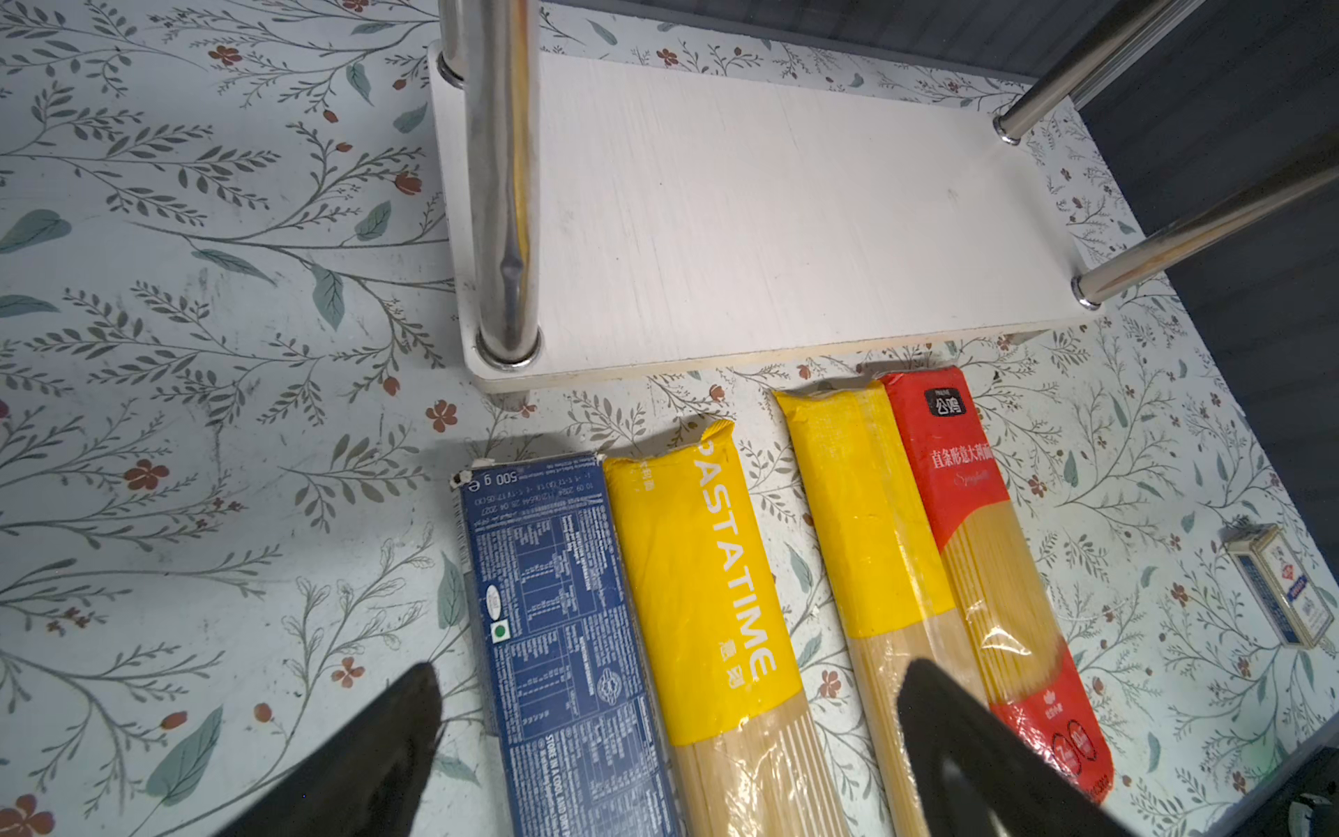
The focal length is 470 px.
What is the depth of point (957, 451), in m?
0.341
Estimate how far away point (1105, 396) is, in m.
0.465
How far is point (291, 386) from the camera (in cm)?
24.9
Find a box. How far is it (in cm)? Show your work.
Pixel: (574, 719)
Opposite edges: (481, 673), (638, 636)
Apparent size = sqrt((638 - 481)^2 + (673 - 636)^2) = 161 px
True size: about 7.4 cm
Depth = focal length * true size / apparent size = 470 * 7.4 / 161 = 21.6 cm
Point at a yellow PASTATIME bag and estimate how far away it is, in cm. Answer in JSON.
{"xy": [699, 573], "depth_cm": 25.8}
